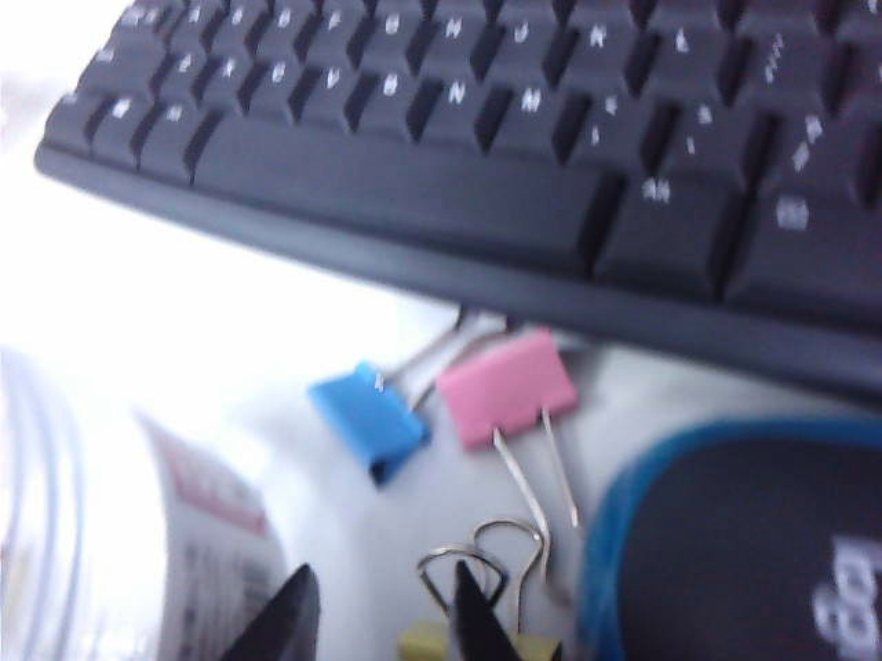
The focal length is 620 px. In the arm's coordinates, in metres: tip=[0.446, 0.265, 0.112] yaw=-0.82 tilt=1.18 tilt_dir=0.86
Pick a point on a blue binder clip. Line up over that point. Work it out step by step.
Blue binder clip: at (368, 419)
Spot straight below the gripper: (439, 608)
Error right in the picture ≈ -0.013 m
Error up in the picture ≈ 0.036 m
Picture right, in the arm's axes = (cos(yaw), sin(yaw)) = (cos(-0.82), sin(-0.82)) = (0.682, -0.731)
Picture up, in the arm's axes = (-sin(yaw), cos(yaw)) = (0.731, 0.682)
Move = error right × picture right + error up × picture up = -0.013 × (0.682, -0.731) + 0.036 × (0.731, 0.682) = (0.017, 0.034) m
New position = tip + move = (0.446, 0.265) + (0.017, 0.034) = (0.463, 0.299) m
Length of the move = √(0.017² + 0.034²) = 0.038 m
Already lined up (within 0.02 m)? 0.038 ≥ 0.02, so no
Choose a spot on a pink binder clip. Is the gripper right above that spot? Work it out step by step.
Pink binder clip: at (507, 389)
Spot straight below the gripper: (439, 608)
Error right in the picture ≈ 0.017 m
Error up in the picture ≈ 0.039 m
Picture right, in the arm's axes = (cos(yaw), sin(yaw)) = (cos(-0.82), sin(-0.82)) = (0.682, -0.731)
Picture up, in the arm's axes = (-sin(yaw), cos(yaw)) = (0.731, 0.682)
Move = error right × picture right + error up × picture up = 0.017 × (0.682, -0.731) + 0.039 × (0.731, 0.682) = (0.040, 0.014) m
New position = tip + move = (0.446, 0.265) + (0.040, 0.014) = (0.486, 0.279) m
Length of the move = √(0.040² + 0.014²) = 0.042 m
Lined up (within 0.02 m)? 0.042 ≥ 0.02, so no
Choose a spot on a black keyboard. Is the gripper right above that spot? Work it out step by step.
Black keyboard: at (551, 153)
Spot straight below the gripper: (439, 608)
Error right in the picture ≈ 0.031 m
Error up in the picture ≈ 0.085 m
Picture right, in the arm's axes = (cos(yaw), sin(yaw)) = (cos(-0.82), sin(-0.82)) = (0.682, -0.731)
Picture up, in the arm's axes = (-sin(yaw), cos(yaw)) = (0.731, 0.682)
Move = error right × picture right + error up × picture up = 0.031 × (0.682, -0.731) + 0.085 × (0.731, 0.682) = (0.083, 0.035) m
New position = tip + move = (0.446, 0.265) + (0.083, 0.035) = (0.529, 0.300) m
Length of the move = √(0.083² + 0.035²) = 0.090 m
Lined up (within 0.02 m)? 0.090 ≥ 0.02, so no
